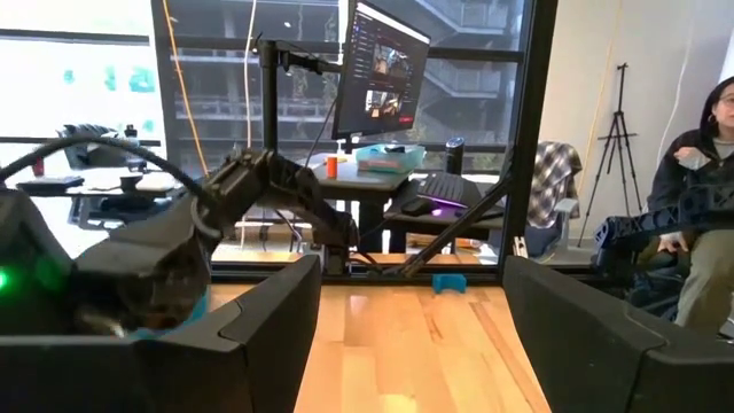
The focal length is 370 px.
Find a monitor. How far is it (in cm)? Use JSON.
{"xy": [385, 47], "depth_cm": 115.8}
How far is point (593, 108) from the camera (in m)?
3.22
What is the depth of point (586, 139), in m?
3.28
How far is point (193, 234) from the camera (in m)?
0.29
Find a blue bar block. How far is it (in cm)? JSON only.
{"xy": [447, 281], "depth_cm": 75.8}
